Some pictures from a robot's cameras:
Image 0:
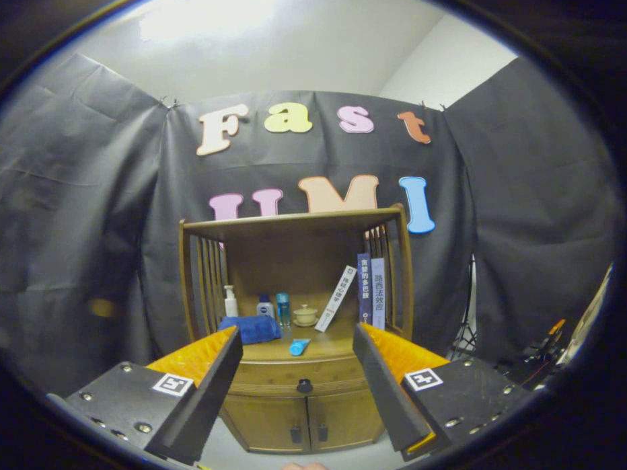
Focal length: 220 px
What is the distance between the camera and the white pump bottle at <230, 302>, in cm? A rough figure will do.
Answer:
I'd estimate 68 cm.
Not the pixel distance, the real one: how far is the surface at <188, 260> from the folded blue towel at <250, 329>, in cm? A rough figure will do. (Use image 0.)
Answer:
My estimate is 28 cm.
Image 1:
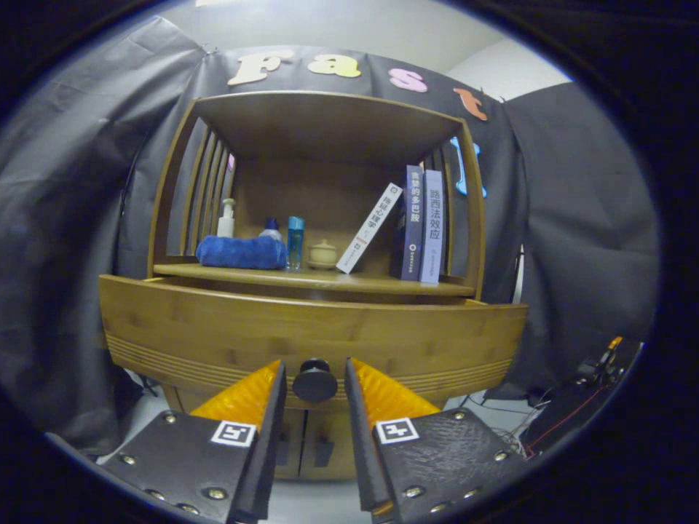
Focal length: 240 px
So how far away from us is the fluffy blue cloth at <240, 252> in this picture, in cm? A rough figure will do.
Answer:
Roughly 39 cm.
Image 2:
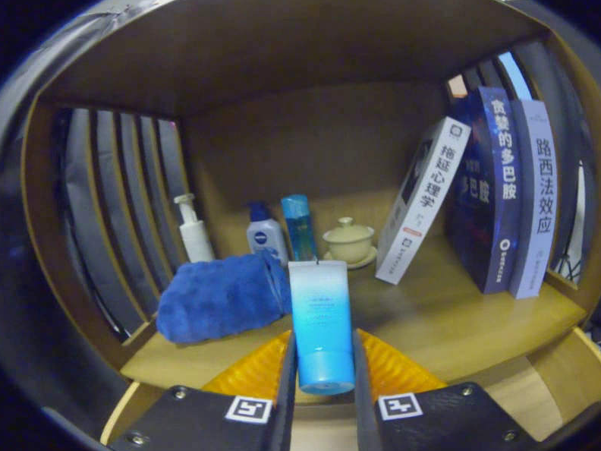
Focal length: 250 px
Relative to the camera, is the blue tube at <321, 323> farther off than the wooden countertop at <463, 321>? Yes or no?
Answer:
no
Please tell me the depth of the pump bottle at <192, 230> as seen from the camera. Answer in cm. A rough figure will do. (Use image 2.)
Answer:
39 cm, roughly.
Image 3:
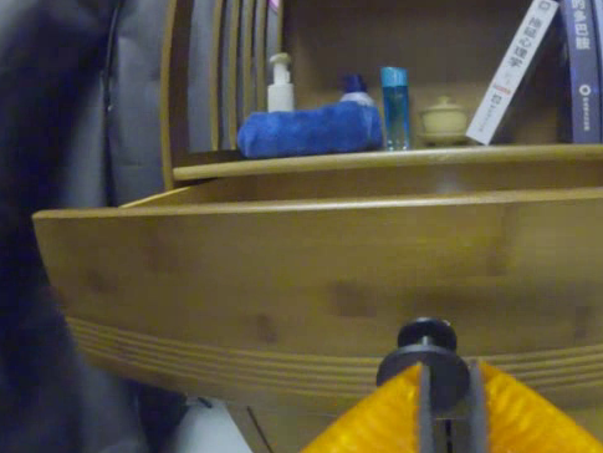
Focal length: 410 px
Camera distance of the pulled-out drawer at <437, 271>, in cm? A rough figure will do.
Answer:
About 15 cm.
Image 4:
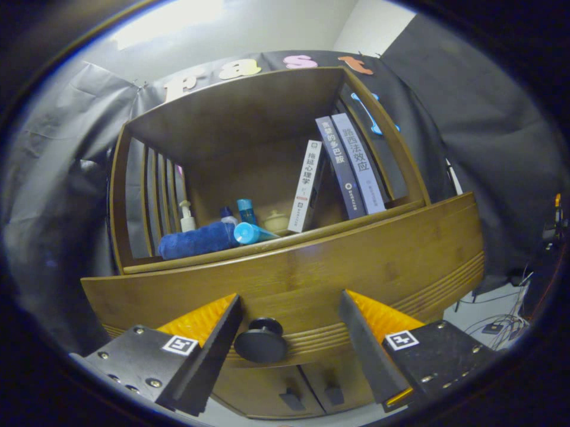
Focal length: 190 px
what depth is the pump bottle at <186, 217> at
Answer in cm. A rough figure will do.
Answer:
52 cm from the camera.
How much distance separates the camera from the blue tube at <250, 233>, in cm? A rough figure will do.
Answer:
26 cm or so.
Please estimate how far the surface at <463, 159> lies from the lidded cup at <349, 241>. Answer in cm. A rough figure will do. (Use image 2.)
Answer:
About 22 cm.
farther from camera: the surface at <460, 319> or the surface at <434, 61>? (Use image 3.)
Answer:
It's the surface at <434, 61>.
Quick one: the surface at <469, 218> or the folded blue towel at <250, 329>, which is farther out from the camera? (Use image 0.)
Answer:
I think the surface at <469, 218>.
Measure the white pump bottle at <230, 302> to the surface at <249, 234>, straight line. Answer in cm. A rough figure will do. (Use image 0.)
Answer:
Looks like 28 cm.
